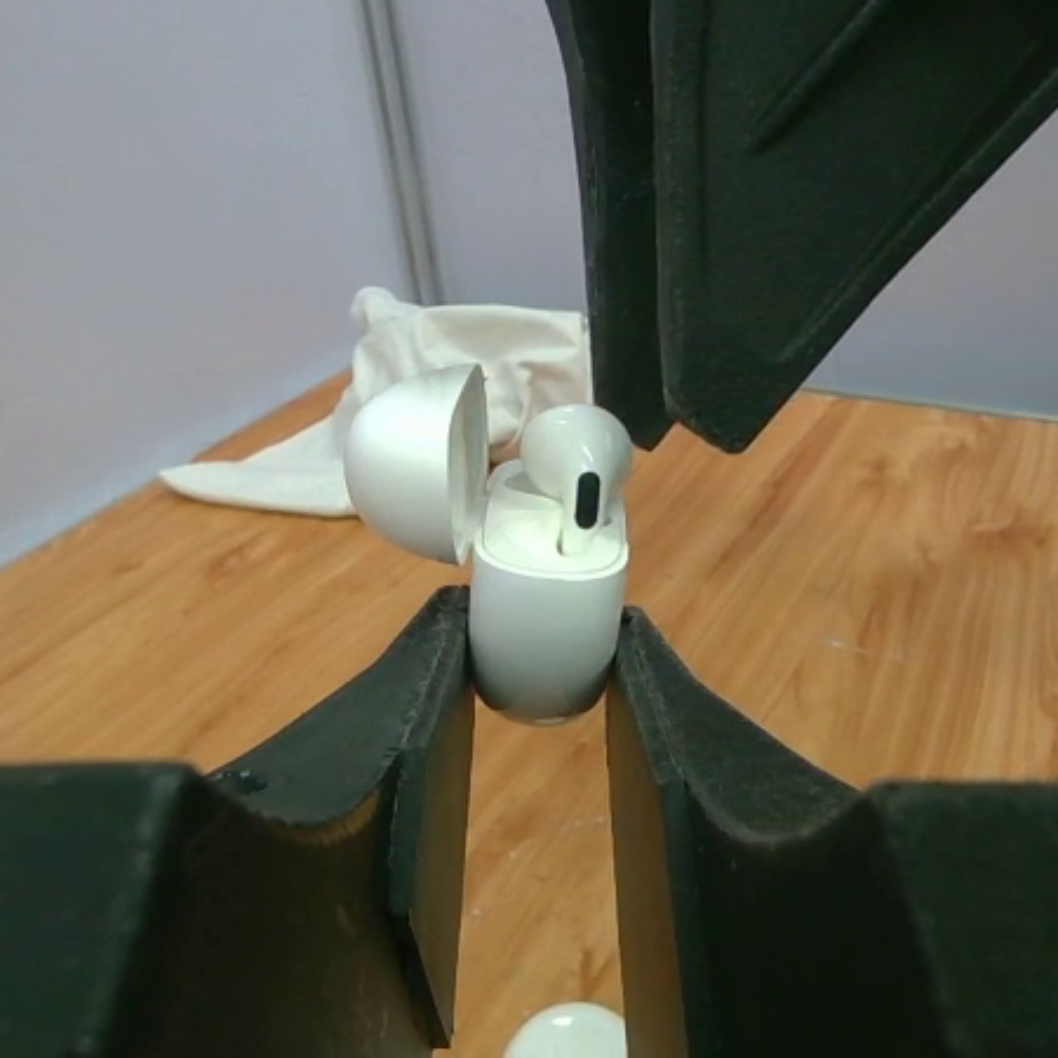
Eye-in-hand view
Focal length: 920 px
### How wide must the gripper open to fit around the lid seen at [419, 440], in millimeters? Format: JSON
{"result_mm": 20}

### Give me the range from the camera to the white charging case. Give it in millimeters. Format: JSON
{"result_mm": 112}

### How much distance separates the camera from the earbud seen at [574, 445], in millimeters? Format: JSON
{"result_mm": 126}

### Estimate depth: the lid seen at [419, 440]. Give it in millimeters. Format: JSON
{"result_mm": 115}

